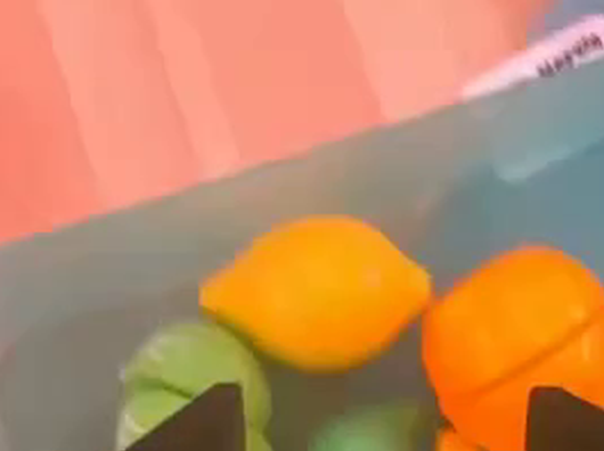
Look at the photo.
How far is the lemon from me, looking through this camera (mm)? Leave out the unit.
195

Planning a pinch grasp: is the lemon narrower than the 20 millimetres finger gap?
No.

